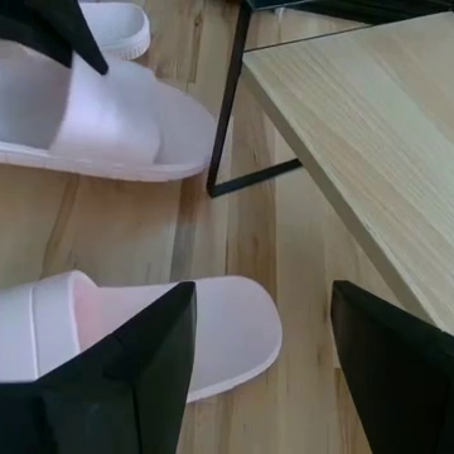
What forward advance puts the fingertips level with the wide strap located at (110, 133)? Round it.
Roughly 8 inches
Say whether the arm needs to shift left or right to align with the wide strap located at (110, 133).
Left
